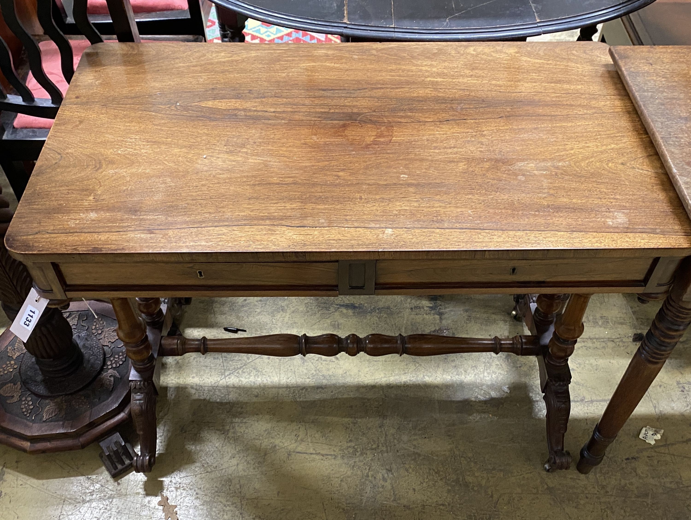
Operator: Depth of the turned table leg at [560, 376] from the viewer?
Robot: approx. 190.0 cm
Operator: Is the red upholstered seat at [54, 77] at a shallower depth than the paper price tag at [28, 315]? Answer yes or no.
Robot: no
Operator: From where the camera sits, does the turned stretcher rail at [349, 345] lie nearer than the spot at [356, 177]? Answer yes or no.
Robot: no
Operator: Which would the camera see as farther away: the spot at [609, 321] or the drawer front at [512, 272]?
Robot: the spot at [609, 321]
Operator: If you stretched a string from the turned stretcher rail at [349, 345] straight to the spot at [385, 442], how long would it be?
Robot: approx. 23.6 cm
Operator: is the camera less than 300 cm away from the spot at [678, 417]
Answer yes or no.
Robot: yes
